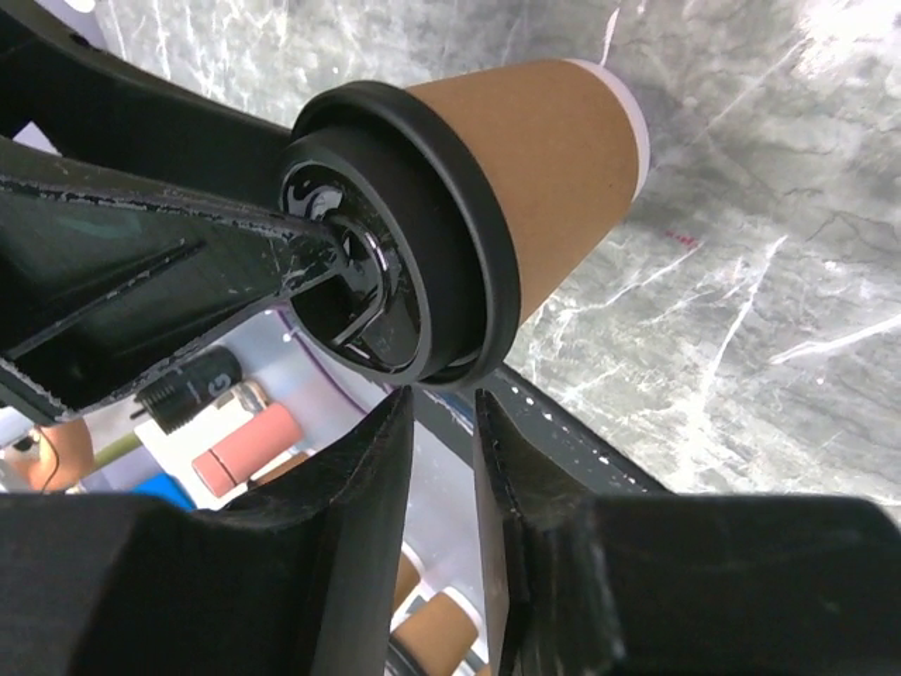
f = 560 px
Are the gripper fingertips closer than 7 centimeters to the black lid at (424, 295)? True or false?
true
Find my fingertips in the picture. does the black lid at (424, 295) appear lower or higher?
higher
